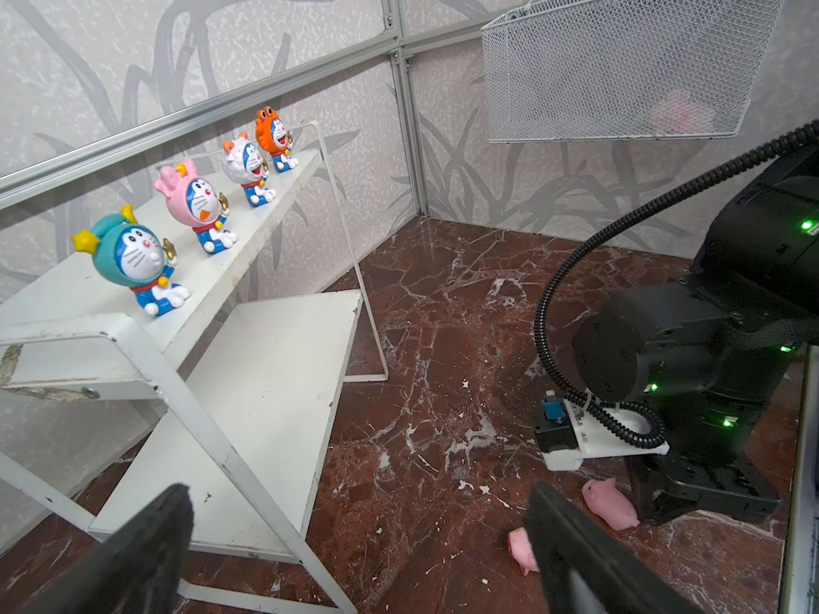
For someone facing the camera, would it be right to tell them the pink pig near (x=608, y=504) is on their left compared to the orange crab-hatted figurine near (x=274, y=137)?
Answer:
yes
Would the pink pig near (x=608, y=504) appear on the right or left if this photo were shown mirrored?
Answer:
left
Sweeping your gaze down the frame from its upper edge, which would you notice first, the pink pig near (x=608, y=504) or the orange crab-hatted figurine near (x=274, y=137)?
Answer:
the orange crab-hatted figurine
